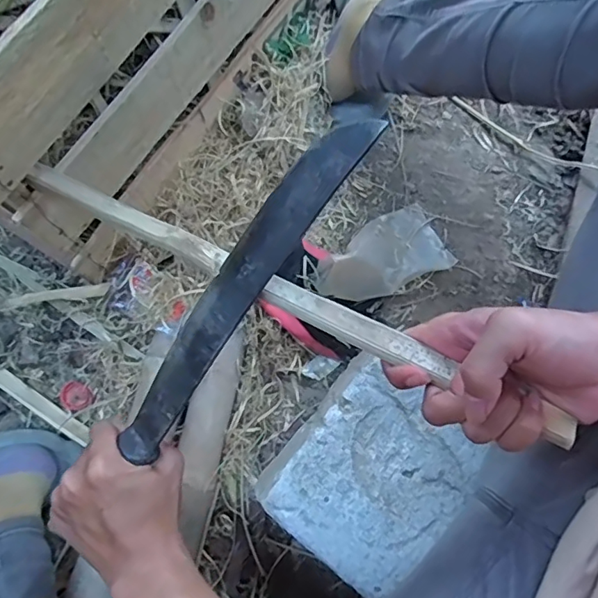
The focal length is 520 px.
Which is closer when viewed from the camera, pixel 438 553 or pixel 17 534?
pixel 438 553

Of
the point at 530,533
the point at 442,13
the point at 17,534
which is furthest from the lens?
the point at 442,13

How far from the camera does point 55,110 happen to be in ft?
1.21

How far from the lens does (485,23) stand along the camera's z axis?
471 millimetres

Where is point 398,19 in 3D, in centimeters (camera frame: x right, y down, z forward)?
(10.4, -29.2, 54.1)

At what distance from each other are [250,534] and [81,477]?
0.25 metres

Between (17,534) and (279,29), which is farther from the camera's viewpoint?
(279,29)

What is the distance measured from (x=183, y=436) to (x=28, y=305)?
251 mm

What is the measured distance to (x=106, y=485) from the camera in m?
0.36

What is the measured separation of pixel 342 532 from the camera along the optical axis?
0.46 metres

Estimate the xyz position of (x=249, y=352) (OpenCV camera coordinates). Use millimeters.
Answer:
(-56, 59, 578)

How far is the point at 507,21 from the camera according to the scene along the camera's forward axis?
45.8 centimetres

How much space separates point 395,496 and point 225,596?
0.735 feet

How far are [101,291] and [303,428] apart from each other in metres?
0.28

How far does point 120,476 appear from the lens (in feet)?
1.19

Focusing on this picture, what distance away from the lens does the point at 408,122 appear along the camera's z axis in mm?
683

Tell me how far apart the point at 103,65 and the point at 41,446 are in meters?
0.40

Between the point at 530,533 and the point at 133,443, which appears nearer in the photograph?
the point at 530,533

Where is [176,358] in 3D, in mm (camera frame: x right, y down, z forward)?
(-87, 42, 369)

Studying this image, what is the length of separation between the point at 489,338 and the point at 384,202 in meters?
0.41

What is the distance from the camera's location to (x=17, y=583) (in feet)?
1.41

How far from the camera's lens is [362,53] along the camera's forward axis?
1.893 ft

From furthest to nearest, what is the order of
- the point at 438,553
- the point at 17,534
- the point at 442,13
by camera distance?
the point at 442,13 → the point at 17,534 → the point at 438,553
